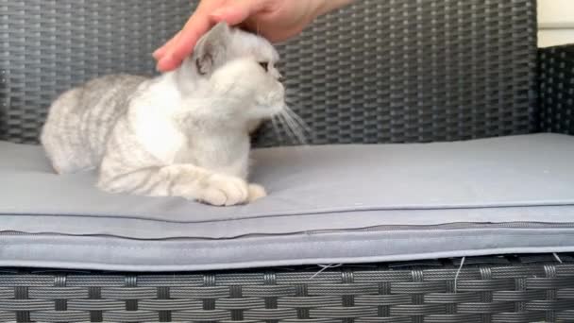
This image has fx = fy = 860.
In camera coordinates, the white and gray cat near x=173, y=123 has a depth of 97.9 cm.
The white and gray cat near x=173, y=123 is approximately 15.0 cm in width.
